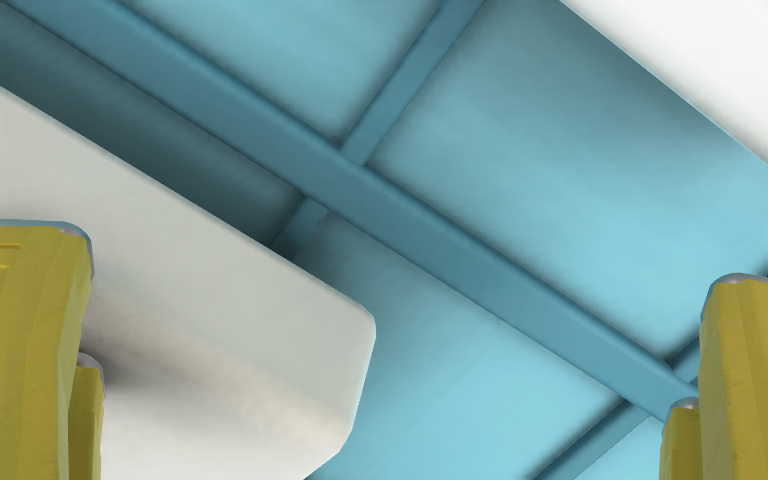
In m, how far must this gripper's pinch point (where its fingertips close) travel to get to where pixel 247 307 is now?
0.04

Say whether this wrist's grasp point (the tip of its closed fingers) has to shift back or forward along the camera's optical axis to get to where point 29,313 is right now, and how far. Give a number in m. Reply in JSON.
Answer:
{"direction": "back", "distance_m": 0.040}

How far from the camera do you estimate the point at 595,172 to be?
0.623 ft

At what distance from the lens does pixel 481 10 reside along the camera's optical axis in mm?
172

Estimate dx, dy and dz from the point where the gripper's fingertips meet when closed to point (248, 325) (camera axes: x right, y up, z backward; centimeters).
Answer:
(-3.2, 0.2, -1.2)

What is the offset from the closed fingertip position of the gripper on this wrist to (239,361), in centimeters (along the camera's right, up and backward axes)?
(-3.2, -0.5, -0.5)

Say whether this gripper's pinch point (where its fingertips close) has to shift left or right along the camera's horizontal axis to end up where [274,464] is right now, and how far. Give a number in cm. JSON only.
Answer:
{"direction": "left", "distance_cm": 2.7}

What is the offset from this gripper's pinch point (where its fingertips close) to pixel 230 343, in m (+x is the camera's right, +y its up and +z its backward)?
(-0.035, -0.002, -0.006)

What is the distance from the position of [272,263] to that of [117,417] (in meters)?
0.05

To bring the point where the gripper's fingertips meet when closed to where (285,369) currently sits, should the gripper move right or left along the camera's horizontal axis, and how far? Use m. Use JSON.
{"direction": "left", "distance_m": 0.023}

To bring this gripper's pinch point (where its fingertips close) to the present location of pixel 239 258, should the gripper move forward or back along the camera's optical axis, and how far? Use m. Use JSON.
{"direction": "forward", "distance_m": 0.022}

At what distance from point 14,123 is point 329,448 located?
3.87 inches

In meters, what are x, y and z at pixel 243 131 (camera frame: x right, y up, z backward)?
(-0.036, 0.028, -0.180)

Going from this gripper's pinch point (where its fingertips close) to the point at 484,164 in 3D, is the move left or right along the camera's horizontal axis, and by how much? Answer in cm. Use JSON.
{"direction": "right", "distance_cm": 2.5}

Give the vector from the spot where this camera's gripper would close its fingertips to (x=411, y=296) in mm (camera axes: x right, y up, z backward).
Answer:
(6, 4, -66)

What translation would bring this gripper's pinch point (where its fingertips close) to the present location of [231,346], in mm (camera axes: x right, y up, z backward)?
(-34, -2, -6)

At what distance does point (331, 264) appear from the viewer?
20.7cm

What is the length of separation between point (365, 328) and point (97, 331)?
0.208 ft

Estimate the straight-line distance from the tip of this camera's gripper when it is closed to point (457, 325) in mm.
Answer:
73

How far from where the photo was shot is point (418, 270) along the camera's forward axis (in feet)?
0.68
